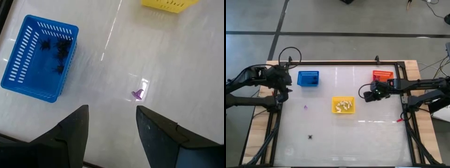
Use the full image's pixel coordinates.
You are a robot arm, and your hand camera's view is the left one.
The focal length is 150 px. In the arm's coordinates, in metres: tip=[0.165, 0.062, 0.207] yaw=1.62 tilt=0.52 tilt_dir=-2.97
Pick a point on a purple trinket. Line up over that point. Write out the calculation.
Purple trinket: pixel (137, 94)
Spot straight below the gripper: (112, 111)
Gap right in the image ~ 0.055 m
Gap up in the image ~ 0.033 m
Image right, in the arm's axes = (cos(yaw), sin(yaw)) = (cos(1.62), sin(1.62)) = (-0.049, 0.999)
Image up, in the arm's axes = (-sin(yaw), cos(yaw)) = (-0.999, -0.049)
Move = gap right * image right + gap up * image up = 0.055 * (-0.049, 0.999) + 0.033 * (-0.999, -0.049) = (-0.036, 0.053) m
New position = tip + move = (0.165, 0.062) + (-0.036, 0.053) = (0.129, 0.115) m
Length of the move = sqrt((-0.036)**2 + 0.053**2) = 0.064 m
Lined up before the move (within 0.02 m)? 0.064 >= 0.02, so no
